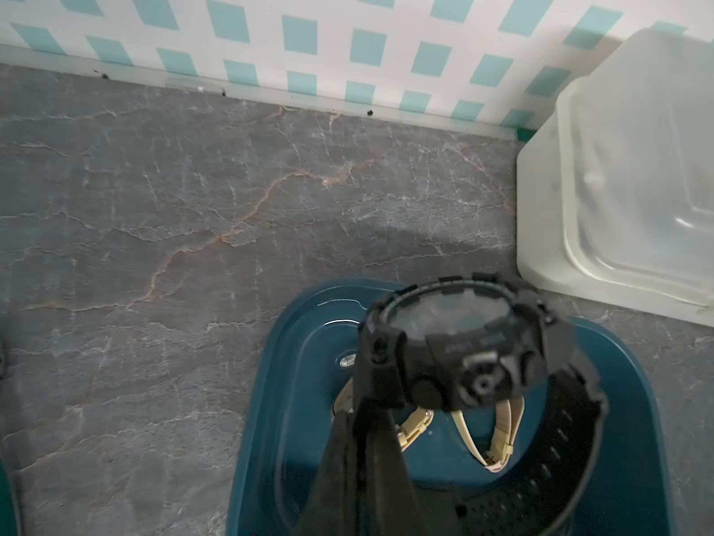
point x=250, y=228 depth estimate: 24.7 centimeters
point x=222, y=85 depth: 29.2 centimeters
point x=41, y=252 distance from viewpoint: 22.0 centimeters
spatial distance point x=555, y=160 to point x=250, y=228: 25.7 centimeters
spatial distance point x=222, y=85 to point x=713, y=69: 37.6 centimeters
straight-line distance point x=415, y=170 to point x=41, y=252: 30.3 centimeters
